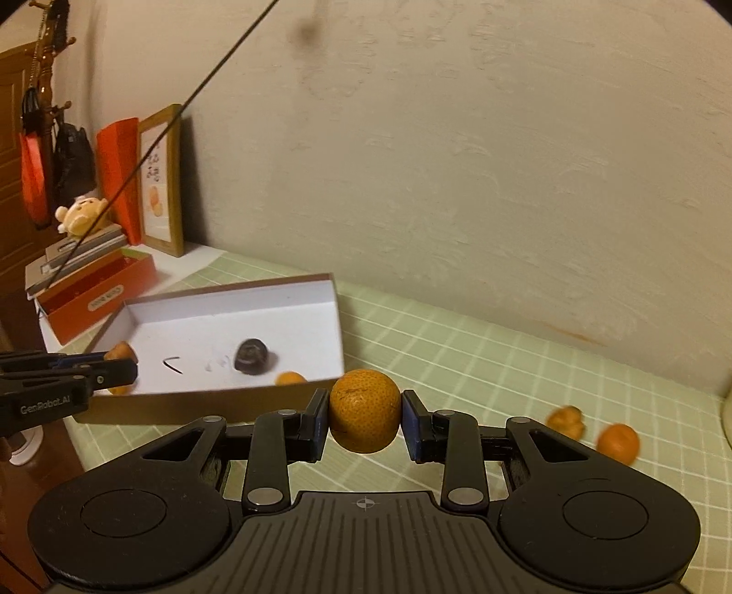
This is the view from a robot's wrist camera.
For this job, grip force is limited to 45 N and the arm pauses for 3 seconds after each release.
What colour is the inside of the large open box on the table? White
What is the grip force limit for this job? 45 N
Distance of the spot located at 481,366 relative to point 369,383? Approximately 10.2 inches.
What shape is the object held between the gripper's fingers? It is round, like a ball.
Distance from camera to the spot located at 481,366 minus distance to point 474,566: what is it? The gap is 12.5 inches.
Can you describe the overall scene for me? A black gripper is holding a round orange item above a table with a pale green checked cloth. An open box with a few small items in it sits to the left, and two more small orange-brown items lie on the cloth to the right. Behind the table is a plain pale wall, with books, a picture frame and a small plush toy at the far left.
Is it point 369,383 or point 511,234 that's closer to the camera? Point 369,383 is closer to the camera.
